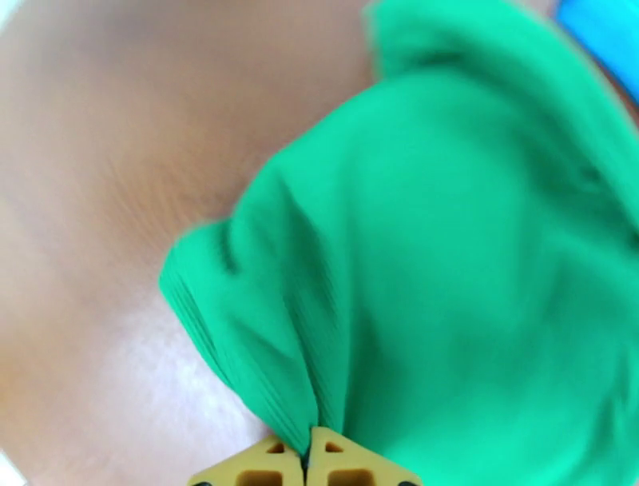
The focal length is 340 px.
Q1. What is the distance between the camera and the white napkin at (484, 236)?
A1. This image doesn't seem to have a white napkin in it.

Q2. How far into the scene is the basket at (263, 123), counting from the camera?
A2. I don't see the basket anywhere in the frame.

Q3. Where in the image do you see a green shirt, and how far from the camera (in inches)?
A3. (448, 264), 4.7 in

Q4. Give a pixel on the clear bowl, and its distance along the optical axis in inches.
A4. I can't see the clear bowl here.

